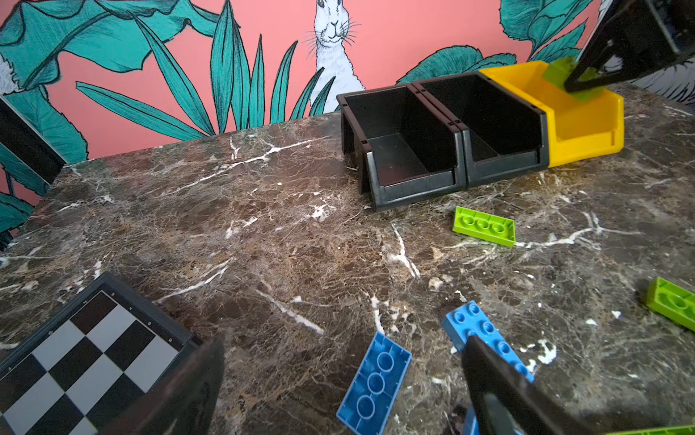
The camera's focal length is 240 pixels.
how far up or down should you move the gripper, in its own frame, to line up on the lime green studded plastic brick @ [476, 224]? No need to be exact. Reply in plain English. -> For the arm to point straight at the lime green studded plastic brick @ [476, 224], its up/down shift in the gripper's frame is 6 cm down.
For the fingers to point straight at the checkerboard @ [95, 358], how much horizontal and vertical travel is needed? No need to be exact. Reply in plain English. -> Pointing the fingers straight at the checkerboard calls for a shift of 19 cm left and 10 cm down.
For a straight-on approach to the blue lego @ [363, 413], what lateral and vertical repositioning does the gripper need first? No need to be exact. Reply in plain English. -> Lining the jaws up with the blue lego @ [363, 413] requires a translation of 2 cm right and 11 cm down.
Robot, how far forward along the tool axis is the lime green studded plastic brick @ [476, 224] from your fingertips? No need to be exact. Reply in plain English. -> The fingertips would come level with the lime green studded plastic brick @ [476, 224] after a forward move of 19 cm.
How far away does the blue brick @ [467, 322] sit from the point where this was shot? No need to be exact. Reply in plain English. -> The distance from the camera to the blue brick @ [467, 322] is 21 cm.
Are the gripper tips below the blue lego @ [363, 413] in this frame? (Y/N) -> N.
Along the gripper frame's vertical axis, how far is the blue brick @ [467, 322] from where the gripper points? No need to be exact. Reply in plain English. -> The up/down move of the end effector in its own frame that lines it up with the blue brick @ [467, 322] is 9 cm down.
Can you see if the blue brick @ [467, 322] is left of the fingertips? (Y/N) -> N
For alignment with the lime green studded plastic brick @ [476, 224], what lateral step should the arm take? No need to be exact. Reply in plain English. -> I need to move sideways to line up with the lime green studded plastic brick @ [476, 224], and the move is 16 cm right.
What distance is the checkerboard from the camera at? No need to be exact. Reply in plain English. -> The distance from the camera to the checkerboard is 19 cm.
